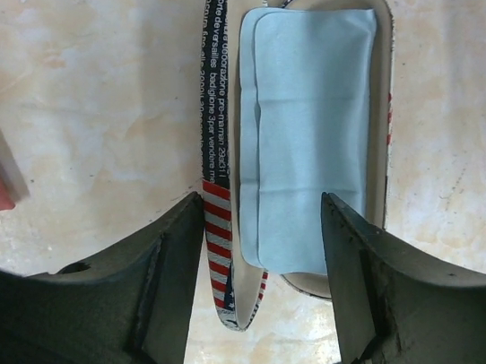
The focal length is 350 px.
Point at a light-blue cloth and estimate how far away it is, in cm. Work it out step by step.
Position in the image: (305, 60)
Opposite edges: (304, 270), (308, 10)
Apparent size = √((308 − 304)² + (270 − 10)²) = 260 px
Real size ≈ 12.8 cm
Depth = focal length × real size ÷ apparent size = 350 × 12.8 ÷ 260 = 17.2 cm
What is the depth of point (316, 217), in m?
0.178
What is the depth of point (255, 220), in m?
0.166
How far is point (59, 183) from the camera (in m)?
0.168
